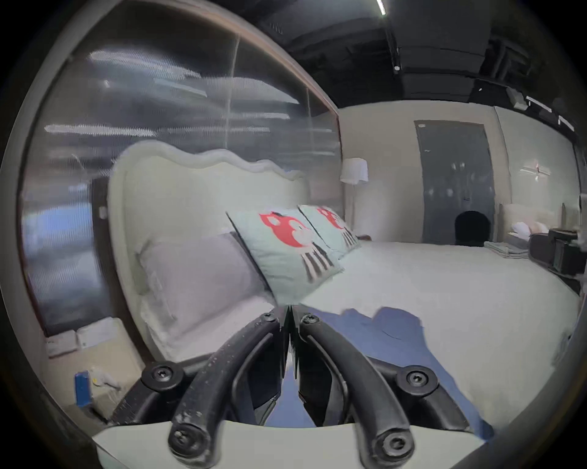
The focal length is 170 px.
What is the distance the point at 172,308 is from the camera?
0.347 m

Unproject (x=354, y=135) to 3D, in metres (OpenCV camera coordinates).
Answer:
(1.090, -1.782, 2.697)

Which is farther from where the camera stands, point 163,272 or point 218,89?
point 218,89

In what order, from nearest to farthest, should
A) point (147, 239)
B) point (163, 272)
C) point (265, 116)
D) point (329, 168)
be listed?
1. point (163, 272)
2. point (147, 239)
3. point (265, 116)
4. point (329, 168)

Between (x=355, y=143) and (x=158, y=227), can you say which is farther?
(x=355, y=143)

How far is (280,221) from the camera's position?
67.3cm

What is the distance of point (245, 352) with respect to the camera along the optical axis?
0.061 m

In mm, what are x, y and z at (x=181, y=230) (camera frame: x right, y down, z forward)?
(-482, -18, 645)

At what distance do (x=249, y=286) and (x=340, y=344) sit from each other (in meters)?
0.530

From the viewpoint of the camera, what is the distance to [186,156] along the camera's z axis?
26.27 inches

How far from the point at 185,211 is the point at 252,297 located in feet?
1.554

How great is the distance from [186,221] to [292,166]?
1110mm

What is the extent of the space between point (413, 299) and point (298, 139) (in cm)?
167.8

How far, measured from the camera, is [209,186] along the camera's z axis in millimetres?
775

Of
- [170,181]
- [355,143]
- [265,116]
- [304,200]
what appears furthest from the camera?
[355,143]

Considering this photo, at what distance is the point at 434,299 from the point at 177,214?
1.029 meters

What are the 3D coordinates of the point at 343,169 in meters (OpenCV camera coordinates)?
(0.665, -0.875, 2.165)

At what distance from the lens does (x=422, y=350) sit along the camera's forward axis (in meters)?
0.248

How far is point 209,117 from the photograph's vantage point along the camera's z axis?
0.768 m

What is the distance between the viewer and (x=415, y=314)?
382 mm

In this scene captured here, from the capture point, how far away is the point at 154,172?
1.764 feet

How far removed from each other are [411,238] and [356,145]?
1.862 meters

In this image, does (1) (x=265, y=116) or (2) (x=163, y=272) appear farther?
(1) (x=265, y=116)
